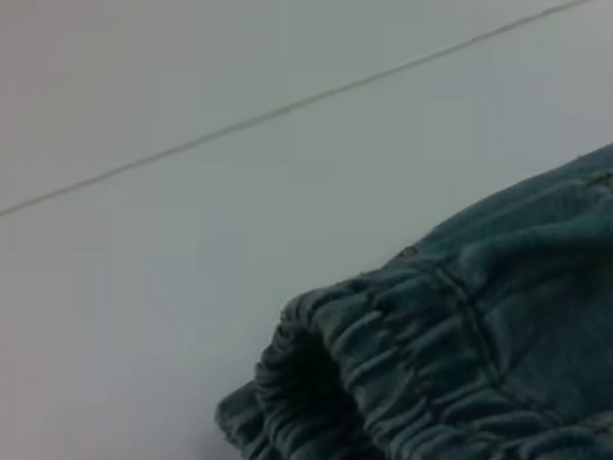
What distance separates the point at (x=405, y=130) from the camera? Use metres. Maybe 0.394 m.
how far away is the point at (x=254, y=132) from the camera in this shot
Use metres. Close to 0.398 m.
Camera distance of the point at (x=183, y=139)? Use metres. Depth: 0.395 m.
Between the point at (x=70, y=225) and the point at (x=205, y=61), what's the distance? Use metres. Estimated: 0.142 m.
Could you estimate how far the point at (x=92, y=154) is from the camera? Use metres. It's 0.389 m away.
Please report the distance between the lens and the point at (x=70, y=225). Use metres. 0.350 m.
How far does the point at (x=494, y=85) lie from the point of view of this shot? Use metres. Around 0.421 m.
